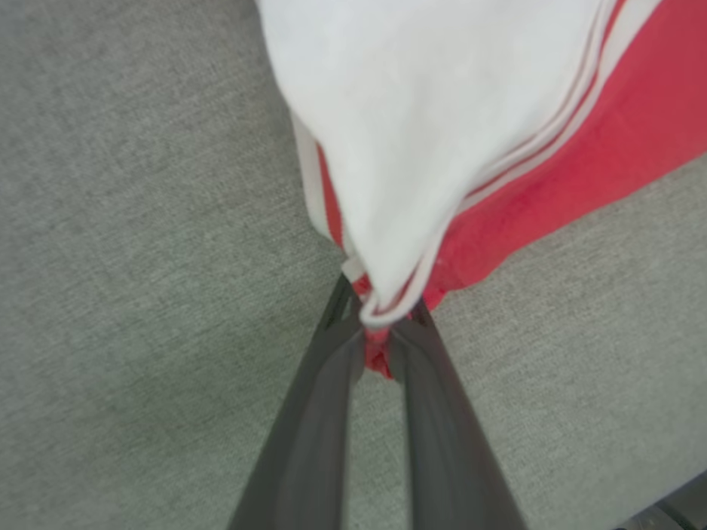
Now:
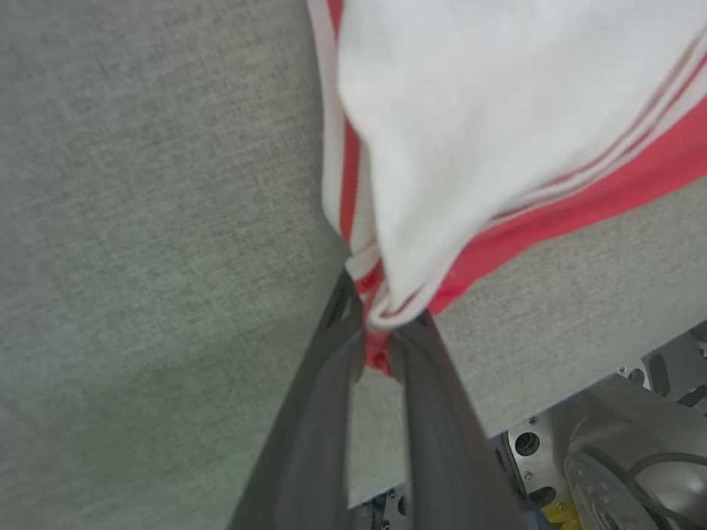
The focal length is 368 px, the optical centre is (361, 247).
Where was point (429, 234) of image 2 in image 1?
moved
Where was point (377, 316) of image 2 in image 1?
moved
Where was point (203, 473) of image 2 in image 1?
out of view
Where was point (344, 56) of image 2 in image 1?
moved
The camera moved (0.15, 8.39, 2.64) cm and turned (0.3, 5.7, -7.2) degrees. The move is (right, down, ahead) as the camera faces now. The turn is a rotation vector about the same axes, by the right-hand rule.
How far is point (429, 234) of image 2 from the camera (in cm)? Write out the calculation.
Match in image 1: it moved, so can't triangulate
Depth ≈ 8.9 cm
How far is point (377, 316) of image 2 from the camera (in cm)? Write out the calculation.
Match in image 1: it moved, so can't triangulate
Depth ≈ 8.4 cm
